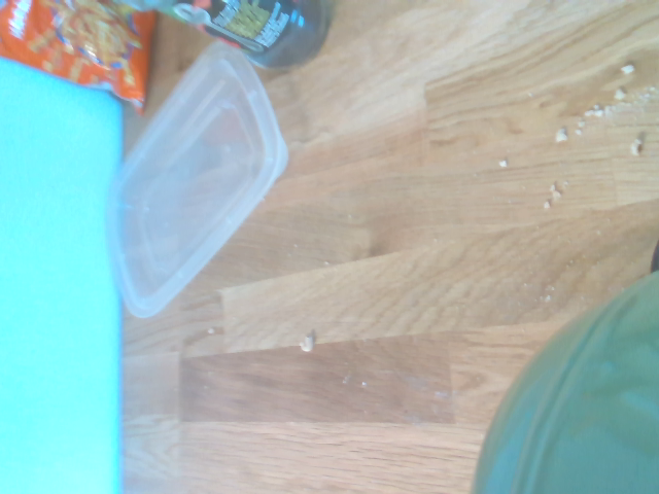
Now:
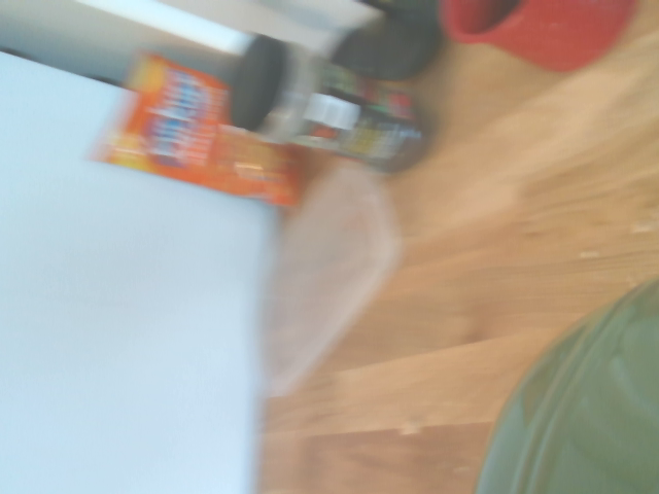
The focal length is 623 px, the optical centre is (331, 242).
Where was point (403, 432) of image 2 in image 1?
[300, 349]
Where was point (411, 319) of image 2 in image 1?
[305, 232]
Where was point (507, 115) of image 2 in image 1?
[412, 8]
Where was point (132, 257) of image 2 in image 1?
out of view
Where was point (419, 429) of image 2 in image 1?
[319, 346]
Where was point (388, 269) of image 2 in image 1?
[276, 177]
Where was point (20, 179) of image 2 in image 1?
out of view
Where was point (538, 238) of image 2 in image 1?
[448, 146]
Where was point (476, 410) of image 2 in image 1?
[382, 323]
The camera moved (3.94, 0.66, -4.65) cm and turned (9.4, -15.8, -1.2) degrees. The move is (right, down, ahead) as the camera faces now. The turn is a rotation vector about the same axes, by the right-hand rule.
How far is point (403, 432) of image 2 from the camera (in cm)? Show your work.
Match in image 1: (300, 349)
Lens distortion: small
Corrected for the turn = (300, 349) rotated by (-9.4, 15.8, 1.2) degrees = (474, 464)
Shift in x = 474 − 403 = 71 px
Pixels from centre = 474 − 331 = 143 px
Depth = (focal length × move right − pixels from centre × move ahead) ÷ shift = (623 × 3.94 − 143 × (-4.65)) ÷ 71 = (2454.62 − (-664.95)) ÷ 71 = 3119.57 ÷ 71 = 43.9 cm
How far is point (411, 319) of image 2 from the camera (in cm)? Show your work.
Match in image 1: (305, 232)
Lens distortion: small
Corrected for the turn = (305, 232) rotated by (-9.4, 15.8, 1.2) degrees = (480, 338)
Shift in x = 480 − 411 = 69 px
Pixels from centre = 480 − 331 = 149 px
Depth = (focal length × move right − pixels from centre × move ahead) ÷ shift = (623 × 3.94 − 149 × (-4.65)) ÷ 69 = (2454.62 − (-692.85)) ÷ 69 = 3147.47 ÷ 69 = 45.6 cm
